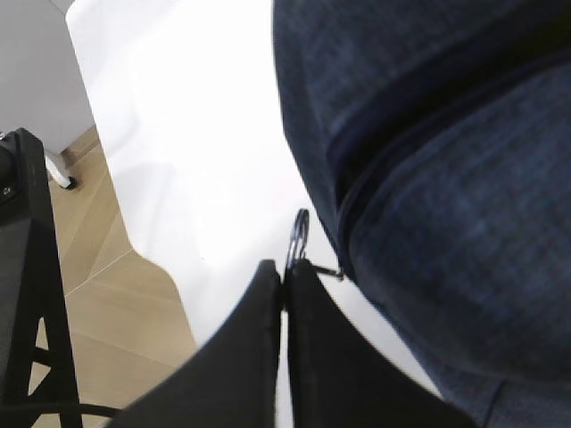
<question>Is the point at 276,93 in front of the point at 228,320, as seen from the camera? Reply YES or NO.</question>
<answer>NO</answer>
<question>Camera-to-point at 128,82 range (cm)? Tell me briefly.</question>
<answer>Depth: 45.2cm.</answer>
<question>For my depth test, please say which of the point at 98,389 and the point at 236,273 is the farther object. Tell me briefly.</question>
<answer>The point at 98,389 sits farther back.</answer>
